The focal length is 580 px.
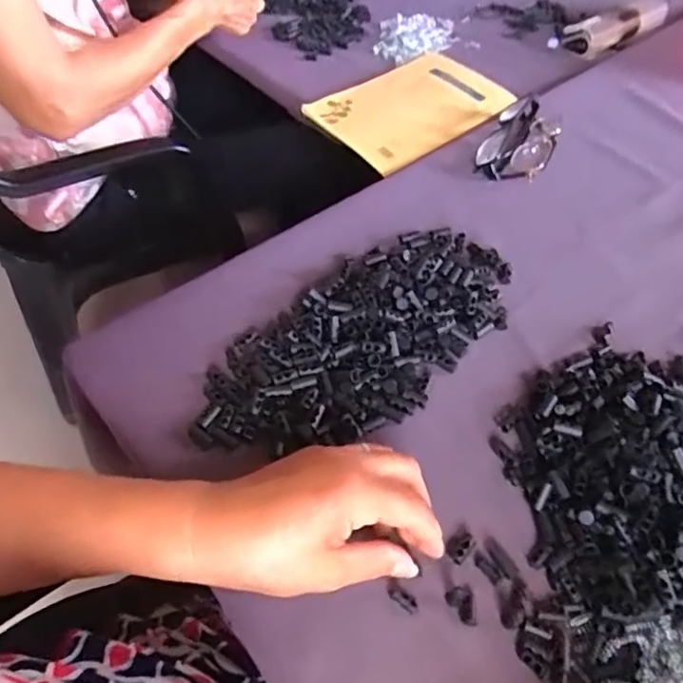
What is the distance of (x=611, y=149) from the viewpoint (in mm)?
596

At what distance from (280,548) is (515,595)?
146 mm

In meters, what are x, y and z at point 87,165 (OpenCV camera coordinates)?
(-0.280, -0.193, 0.633)

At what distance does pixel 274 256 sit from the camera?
1.582 ft

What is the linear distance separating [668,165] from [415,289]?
0.337 metres

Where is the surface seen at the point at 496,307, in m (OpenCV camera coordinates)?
(0.123, -0.027, 0.459)

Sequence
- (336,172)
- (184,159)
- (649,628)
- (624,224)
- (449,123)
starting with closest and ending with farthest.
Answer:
(649,628)
(624,224)
(449,123)
(184,159)
(336,172)

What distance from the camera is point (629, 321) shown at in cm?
46.2

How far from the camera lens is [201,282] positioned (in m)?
0.463

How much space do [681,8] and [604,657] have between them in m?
0.884

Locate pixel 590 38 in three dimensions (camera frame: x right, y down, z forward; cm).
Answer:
(32.3, -39.4, 74.8)

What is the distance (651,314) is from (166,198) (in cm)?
58.3

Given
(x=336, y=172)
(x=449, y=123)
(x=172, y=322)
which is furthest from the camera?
(x=336, y=172)

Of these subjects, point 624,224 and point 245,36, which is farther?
point 245,36

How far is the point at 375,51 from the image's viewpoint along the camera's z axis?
741 mm

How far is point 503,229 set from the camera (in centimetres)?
51.4

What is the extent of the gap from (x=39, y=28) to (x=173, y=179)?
0.758 ft

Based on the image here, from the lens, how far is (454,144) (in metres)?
0.601

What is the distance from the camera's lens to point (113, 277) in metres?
0.808

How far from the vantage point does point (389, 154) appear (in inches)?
23.78

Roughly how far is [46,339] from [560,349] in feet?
2.338

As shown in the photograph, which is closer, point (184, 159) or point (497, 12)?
point (184, 159)
